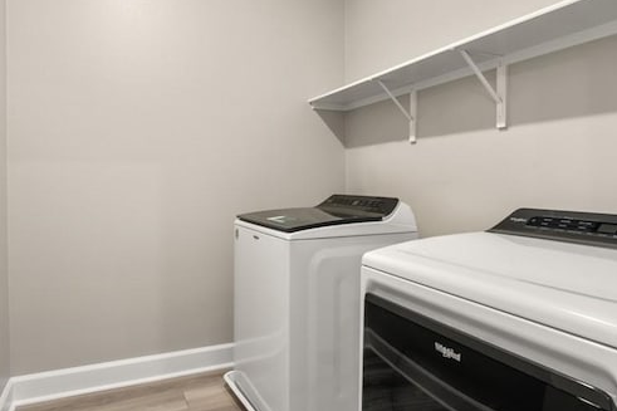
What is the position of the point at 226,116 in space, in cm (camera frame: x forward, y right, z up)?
(217, -47, 51)

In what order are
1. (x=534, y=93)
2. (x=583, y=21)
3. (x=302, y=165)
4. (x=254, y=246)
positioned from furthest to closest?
(x=302, y=165) → (x=254, y=246) → (x=534, y=93) → (x=583, y=21)

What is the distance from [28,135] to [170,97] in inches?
27.4

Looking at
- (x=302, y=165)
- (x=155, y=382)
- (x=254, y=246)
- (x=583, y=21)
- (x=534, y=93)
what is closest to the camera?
(x=583, y=21)

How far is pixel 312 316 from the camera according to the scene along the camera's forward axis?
154cm

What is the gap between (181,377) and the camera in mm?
2100

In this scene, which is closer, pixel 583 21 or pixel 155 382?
pixel 583 21

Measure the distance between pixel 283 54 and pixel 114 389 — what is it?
6.70 feet

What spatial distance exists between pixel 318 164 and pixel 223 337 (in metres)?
1.17

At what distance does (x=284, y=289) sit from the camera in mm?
1511

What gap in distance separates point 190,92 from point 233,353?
4.84 ft

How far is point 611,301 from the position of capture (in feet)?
2.20

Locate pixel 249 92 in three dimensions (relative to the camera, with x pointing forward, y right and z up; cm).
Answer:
(223, -35, 66)

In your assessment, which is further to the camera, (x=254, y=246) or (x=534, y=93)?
(x=254, y=246)

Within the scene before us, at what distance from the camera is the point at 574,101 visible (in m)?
1.33

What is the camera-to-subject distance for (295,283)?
1.50 meters

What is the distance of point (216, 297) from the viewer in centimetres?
221

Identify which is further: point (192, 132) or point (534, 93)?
point (192, 132)

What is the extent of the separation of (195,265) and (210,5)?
1456 millimetres

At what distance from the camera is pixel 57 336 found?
1868 mm

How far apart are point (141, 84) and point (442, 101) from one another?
151 centimetres

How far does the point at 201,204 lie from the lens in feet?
7.01

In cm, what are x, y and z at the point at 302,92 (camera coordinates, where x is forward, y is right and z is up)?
(238, -4, 70)
